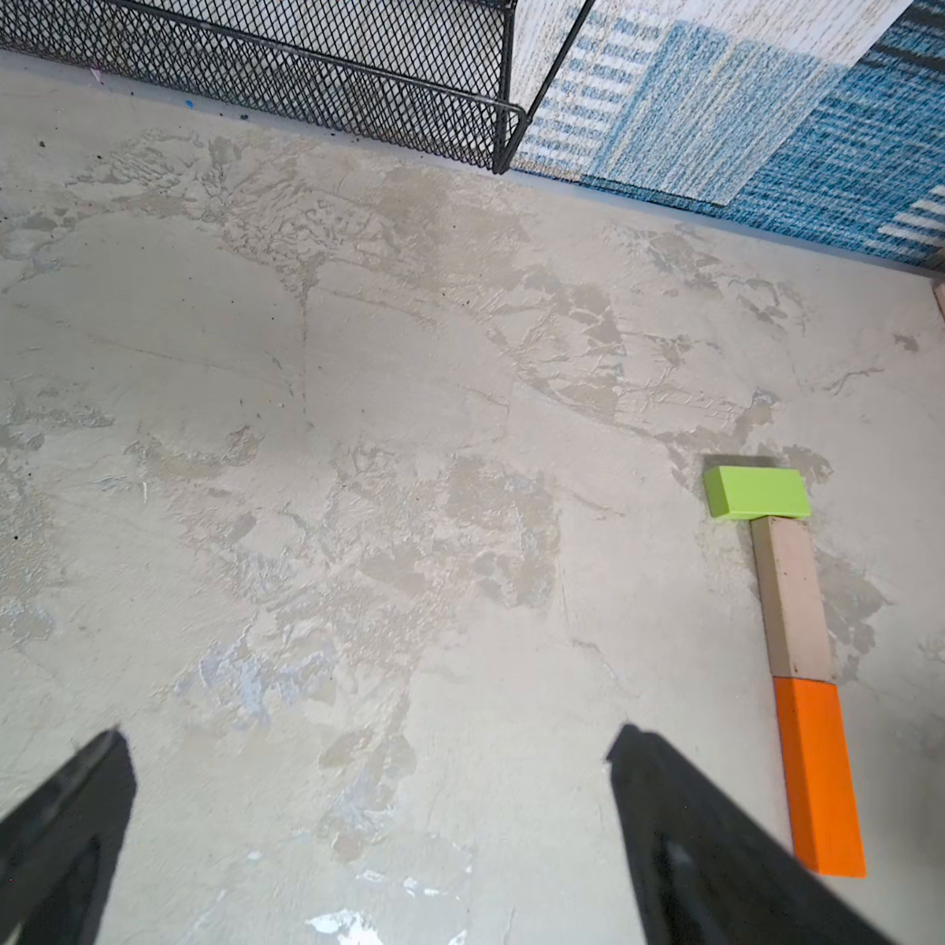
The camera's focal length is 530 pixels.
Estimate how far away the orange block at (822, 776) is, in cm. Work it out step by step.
Actual size ≈ 3.4 cm
Edge pixels: (786, 782), (850, 772)
Size in pixels = √((850 - 786)² + (782 - 772)²) = 65 px
Distance from the camera = focal length × actual size / size in pixels = 530 × 3.4 / 65 = 27.7 cm
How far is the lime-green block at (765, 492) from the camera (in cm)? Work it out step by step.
Actual size ≈ 6.4 cm
Edge pixels: (706, 492), (806, 492)
Size in pixels = 806 - 706 = 100 px
Distance from the camera = focal length × actual size / size in pixels = 530 × 6.4 / 100 = 33.9 cm
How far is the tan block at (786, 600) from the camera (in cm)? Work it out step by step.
Actual size ≈ 3.7 cm
Edge pixels: (761, 604), (822, 596)
Size in pixels = √((822 - 761)² + (604 - 596)²) = 62 px
Distance from the camera = focal length × actual size / size in pixels = 530 × 3.7 / 62 = 31.6 cm
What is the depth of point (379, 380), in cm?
32.8
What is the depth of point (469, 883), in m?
0.253
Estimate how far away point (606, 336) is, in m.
0.371
